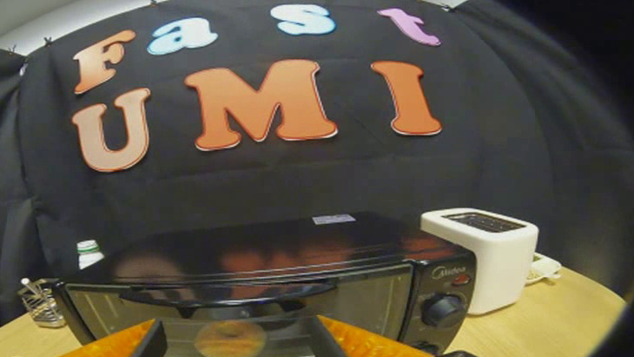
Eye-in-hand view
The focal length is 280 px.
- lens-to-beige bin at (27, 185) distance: Not found.
- depth reading for the surface at (430, 251): 21.7 cm.
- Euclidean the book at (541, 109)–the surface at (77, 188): Not in view.
- dark handle in view: Yes.
- camera-nearest of the black toaster oven at (273, 292) and the surface at (291, 62): The black toaster oven at (273, 292).
